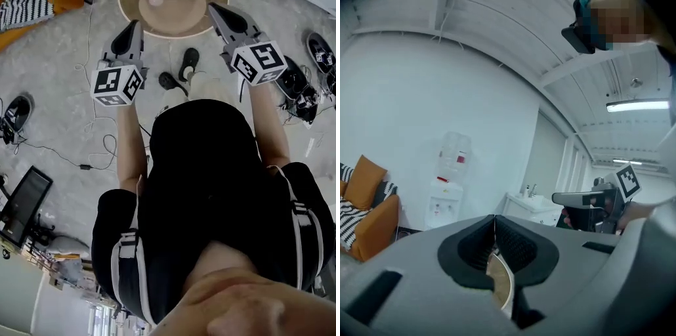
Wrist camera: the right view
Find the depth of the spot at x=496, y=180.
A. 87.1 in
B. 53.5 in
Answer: B
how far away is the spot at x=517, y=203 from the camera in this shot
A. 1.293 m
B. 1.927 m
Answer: A
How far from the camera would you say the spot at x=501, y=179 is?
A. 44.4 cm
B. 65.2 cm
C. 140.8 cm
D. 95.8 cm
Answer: C
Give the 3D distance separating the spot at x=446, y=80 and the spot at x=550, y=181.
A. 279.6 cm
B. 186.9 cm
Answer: A
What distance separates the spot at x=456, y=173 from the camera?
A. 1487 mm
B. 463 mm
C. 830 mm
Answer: C
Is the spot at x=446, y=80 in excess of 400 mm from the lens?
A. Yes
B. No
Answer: A
